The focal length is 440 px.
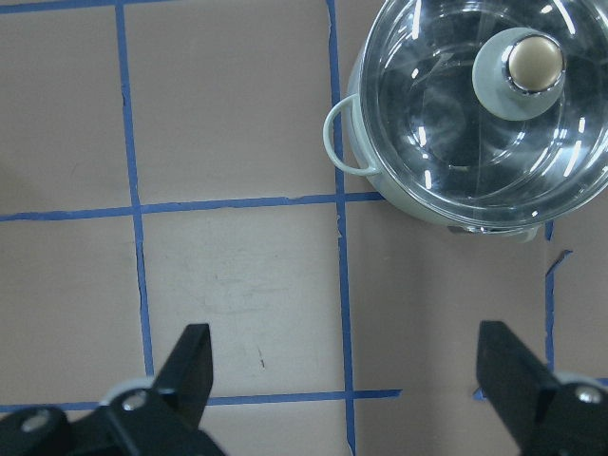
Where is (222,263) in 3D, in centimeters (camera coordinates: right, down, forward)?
(-10.3, 4.3, 51.7)

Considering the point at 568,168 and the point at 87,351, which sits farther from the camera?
the point at 87,351

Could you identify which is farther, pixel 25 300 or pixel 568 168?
pixel 25 300

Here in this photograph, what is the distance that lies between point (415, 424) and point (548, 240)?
0.265m

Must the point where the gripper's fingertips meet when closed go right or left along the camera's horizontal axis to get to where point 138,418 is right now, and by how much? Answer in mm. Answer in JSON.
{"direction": "left", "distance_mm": 48}

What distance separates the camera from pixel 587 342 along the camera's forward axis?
0.517 metres

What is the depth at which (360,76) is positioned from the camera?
37.1 centimetres

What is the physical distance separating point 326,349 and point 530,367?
425 millimetres

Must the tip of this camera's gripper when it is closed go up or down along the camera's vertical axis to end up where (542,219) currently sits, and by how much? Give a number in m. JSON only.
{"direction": "up", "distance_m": 0.044}

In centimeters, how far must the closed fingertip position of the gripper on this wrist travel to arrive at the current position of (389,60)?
33.9

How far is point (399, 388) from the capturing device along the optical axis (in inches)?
20.67

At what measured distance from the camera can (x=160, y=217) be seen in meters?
0.513

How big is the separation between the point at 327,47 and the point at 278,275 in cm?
26.5

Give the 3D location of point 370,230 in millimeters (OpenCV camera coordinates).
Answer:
(68, 5, 512)

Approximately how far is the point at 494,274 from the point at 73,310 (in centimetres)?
49.4

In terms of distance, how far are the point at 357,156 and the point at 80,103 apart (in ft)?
1.064

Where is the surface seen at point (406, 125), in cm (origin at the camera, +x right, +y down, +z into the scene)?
(9.9, -10.6, 46.8)

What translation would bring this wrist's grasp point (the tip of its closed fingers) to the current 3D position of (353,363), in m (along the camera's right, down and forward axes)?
(0.038, 0.123, 0.364)

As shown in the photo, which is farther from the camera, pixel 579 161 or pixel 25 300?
pixel 25 300

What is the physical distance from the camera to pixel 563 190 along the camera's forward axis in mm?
387

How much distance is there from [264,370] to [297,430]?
84 mm

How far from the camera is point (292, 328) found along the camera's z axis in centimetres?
52.2

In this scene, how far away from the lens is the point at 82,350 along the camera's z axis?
52.7 centimetres

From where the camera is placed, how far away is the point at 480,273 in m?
0.513

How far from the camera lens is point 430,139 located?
472 millimetres
